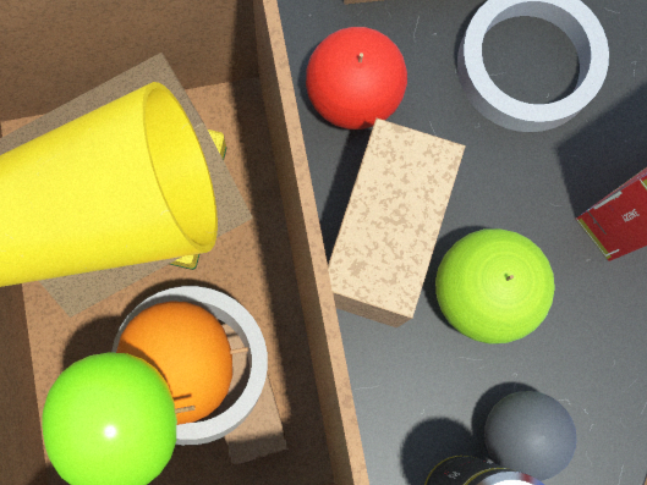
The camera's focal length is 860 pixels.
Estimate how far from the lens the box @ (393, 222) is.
0.531 m
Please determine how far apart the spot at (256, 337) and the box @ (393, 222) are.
0.110 m
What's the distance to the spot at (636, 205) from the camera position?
0.527 m
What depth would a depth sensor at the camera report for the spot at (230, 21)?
0.522 m
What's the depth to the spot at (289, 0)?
0.635 m
